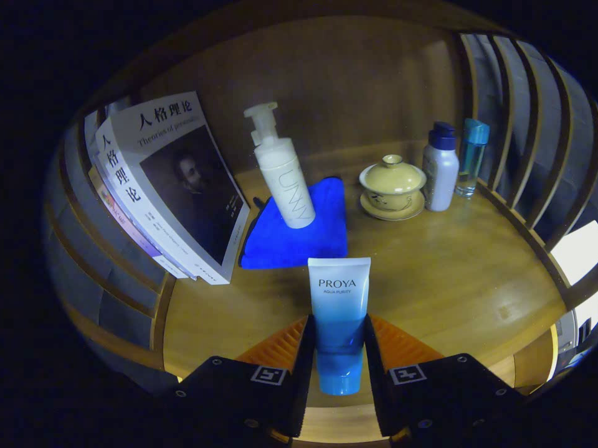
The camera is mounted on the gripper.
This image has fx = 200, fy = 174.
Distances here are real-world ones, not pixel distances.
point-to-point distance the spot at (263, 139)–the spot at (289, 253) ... 145 millimeters
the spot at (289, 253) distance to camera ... 234 millimeters
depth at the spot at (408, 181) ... 202 millimeters
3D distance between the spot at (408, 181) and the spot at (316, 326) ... 195 millimeters
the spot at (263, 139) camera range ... 187 millimeters
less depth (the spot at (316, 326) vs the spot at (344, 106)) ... The spot at (316, 326)
